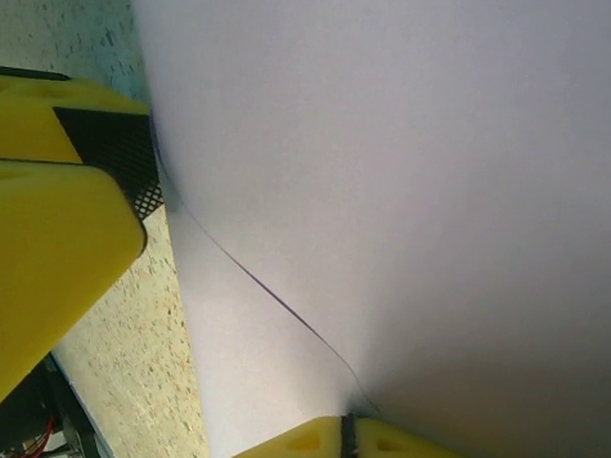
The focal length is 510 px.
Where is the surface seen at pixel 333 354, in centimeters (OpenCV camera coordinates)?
(0.5, 2.3, 9.2)

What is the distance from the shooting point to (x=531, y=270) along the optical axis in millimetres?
55

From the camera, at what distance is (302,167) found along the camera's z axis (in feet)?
0.282

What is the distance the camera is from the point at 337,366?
9.2 cm

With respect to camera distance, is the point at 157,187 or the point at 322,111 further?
the point at 157,187

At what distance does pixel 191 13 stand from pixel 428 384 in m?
0.083

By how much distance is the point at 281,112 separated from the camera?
88 millimetres

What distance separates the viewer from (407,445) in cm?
7.5

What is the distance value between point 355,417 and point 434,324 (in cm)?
2.9

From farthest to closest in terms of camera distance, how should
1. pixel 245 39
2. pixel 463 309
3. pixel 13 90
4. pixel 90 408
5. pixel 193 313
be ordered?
pixel 90 408, pixel 193 313, pixel 13 90, pixel 245 39, pixel 463 309

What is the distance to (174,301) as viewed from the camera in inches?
6.11

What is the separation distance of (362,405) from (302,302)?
0.022 m

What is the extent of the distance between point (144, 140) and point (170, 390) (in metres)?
0.110

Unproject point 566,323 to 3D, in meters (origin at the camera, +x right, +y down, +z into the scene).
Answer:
(0.029, 0.011, 0.053)

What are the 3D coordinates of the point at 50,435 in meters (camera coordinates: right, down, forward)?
(-0.211, 0.172, 0.422)

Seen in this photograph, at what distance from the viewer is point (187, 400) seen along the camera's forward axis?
0.172m

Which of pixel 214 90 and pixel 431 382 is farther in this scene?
pixel 214 90

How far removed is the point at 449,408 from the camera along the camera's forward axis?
0.071 metres

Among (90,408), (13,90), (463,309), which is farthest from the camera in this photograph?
(90,408)

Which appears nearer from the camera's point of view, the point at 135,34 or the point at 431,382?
the point at 431,382

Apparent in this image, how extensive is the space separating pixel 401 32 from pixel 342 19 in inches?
0.44

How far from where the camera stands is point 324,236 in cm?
8.6
